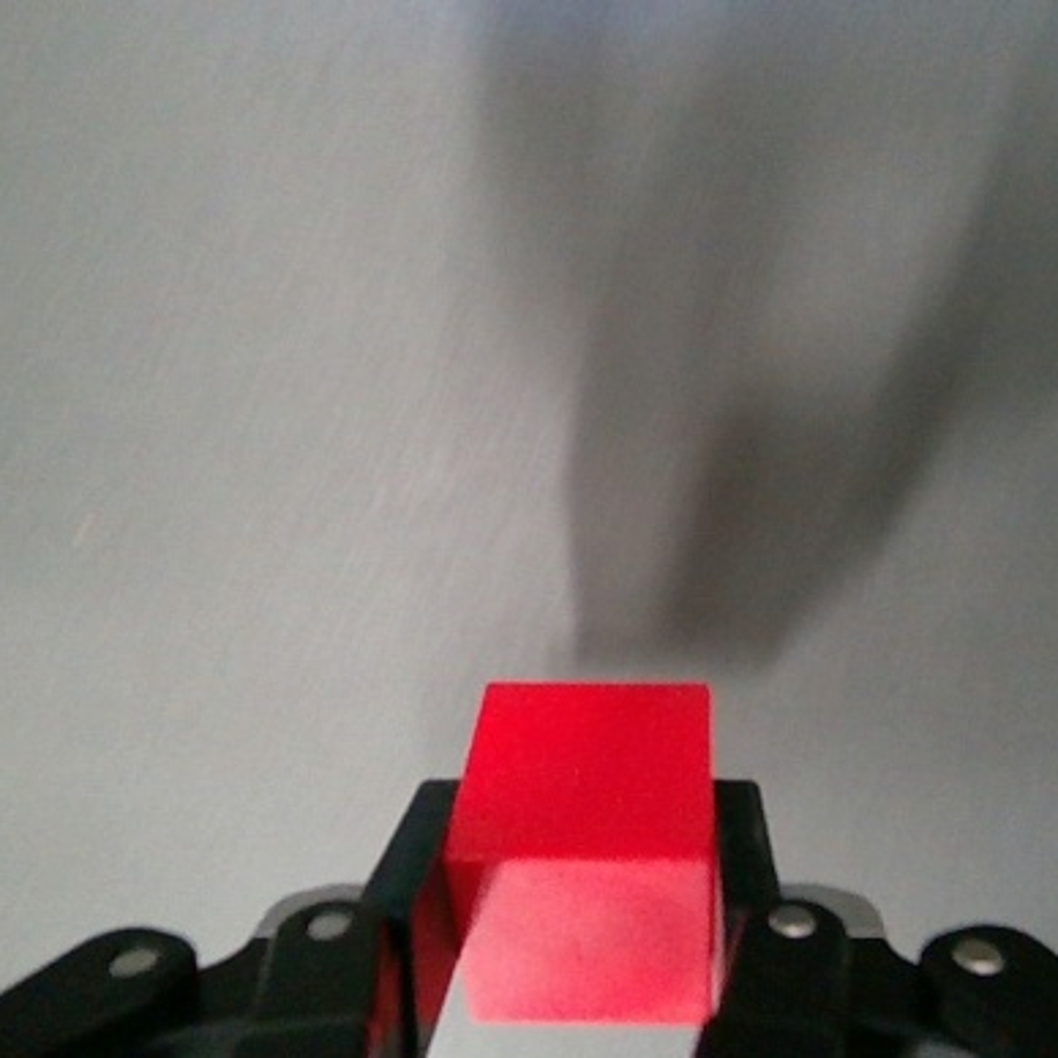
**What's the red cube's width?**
0.03 m

